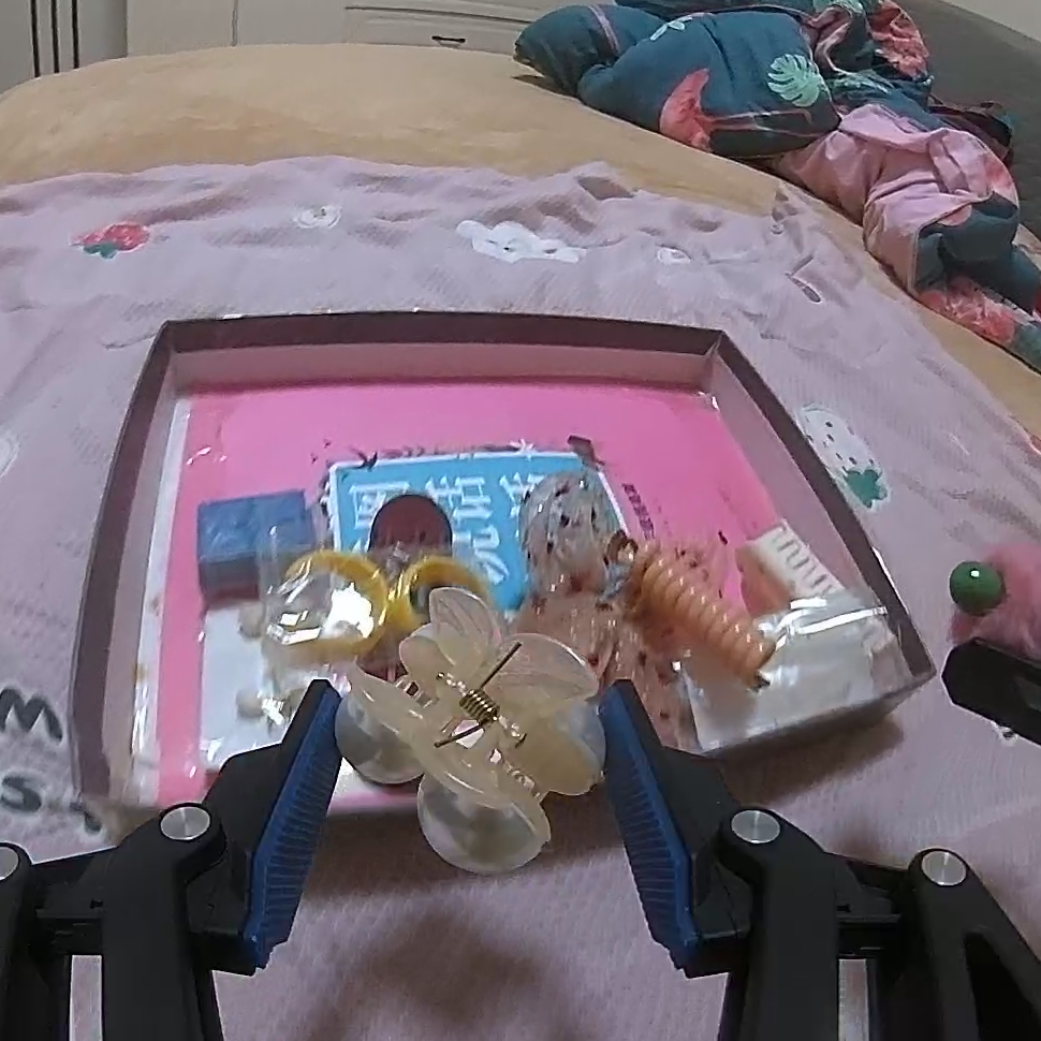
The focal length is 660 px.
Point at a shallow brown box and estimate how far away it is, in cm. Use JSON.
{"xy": [448, 337], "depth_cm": 32.1}
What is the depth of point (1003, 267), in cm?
61.0
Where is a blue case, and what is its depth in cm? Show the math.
Location: (249, 539)
Edges: (196, 556), (317, 540)
Size in the image = √((317 - 196)² + (556 - 540)²) = 122 px
Actual size ≈ 4.3 cm
Distance from the camera = focal length × actual size / size in the image = 660 × 4.3 / 122 = 23.3 cm
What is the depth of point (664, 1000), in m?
0.161
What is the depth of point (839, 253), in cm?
55.7
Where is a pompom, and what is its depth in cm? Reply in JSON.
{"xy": [1022, 592], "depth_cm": 12.0}
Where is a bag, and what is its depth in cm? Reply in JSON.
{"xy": [330, 603], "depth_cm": 20.6}
